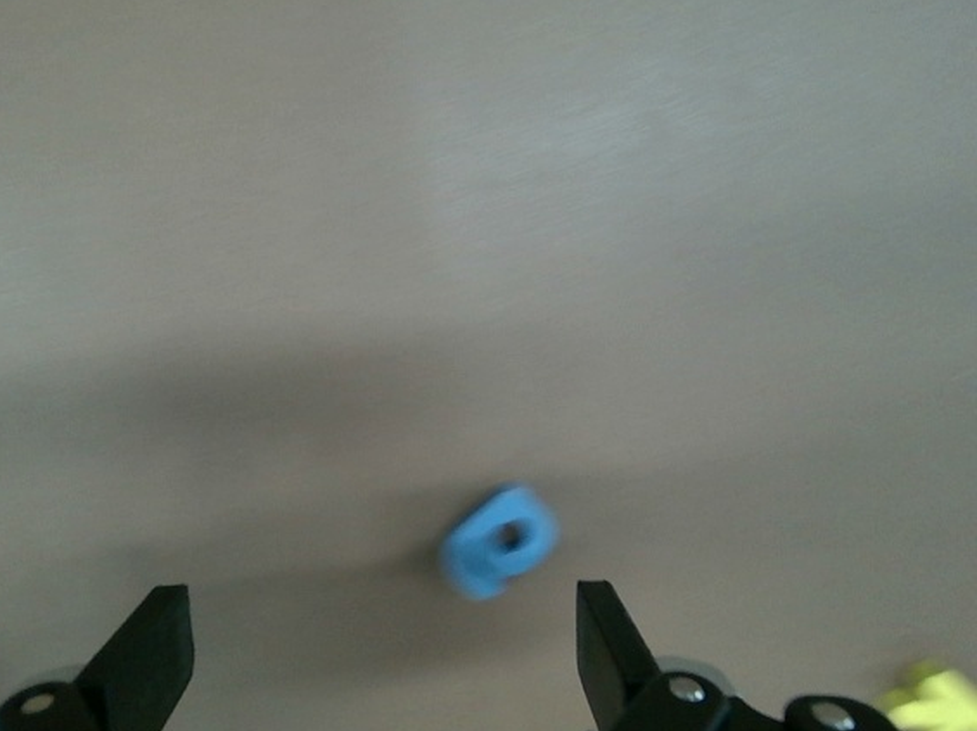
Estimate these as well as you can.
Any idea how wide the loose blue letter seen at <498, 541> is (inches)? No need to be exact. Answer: 1 in
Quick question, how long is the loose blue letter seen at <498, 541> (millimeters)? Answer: 38 mm
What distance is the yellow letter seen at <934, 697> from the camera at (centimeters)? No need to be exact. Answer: 21 cm
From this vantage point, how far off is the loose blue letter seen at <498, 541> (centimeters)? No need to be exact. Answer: 21 cm
